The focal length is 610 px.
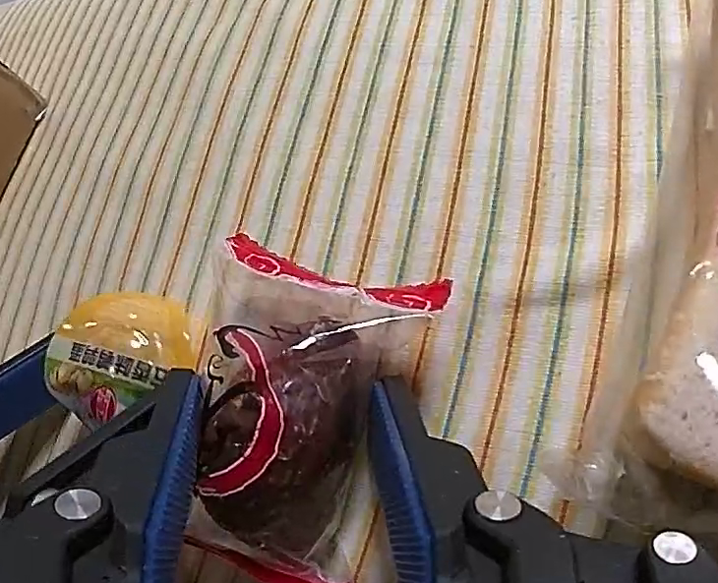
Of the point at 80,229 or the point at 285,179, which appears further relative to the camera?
the point at 80,229

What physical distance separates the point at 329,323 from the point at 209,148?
83 mm

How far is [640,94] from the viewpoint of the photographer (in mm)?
128

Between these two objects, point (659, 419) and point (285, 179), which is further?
point (285, 179)

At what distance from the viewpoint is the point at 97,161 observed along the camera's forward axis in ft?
0.629

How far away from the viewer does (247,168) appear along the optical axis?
0.538 feet

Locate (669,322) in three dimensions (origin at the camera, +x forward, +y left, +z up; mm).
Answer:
(91, -52, -6)

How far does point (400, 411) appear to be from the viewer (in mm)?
107

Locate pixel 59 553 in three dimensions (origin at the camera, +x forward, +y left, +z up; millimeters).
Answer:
(64, 36, -34)

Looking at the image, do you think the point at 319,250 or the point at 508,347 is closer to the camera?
the point at 508,347

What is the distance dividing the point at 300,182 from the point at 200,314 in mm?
44

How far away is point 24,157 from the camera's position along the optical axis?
0.697ft

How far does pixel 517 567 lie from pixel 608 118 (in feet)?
0.338

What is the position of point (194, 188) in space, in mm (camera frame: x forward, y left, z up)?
(169, 48, 30)

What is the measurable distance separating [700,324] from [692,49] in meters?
0.080

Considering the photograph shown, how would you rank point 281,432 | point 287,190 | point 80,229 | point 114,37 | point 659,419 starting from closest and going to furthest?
point 659,419 → point 281,432 → point 287,190 → point 80,229 → point 114,37

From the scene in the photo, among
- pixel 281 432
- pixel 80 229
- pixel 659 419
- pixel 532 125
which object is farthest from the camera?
pixel 80 229

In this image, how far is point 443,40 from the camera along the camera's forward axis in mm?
153

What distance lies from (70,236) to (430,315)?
12.9 cm

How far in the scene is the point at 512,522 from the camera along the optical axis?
0.078 metres

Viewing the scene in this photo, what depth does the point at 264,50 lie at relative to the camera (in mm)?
176

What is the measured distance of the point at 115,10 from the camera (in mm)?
218

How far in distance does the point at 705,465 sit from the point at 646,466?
1.0 centimetres
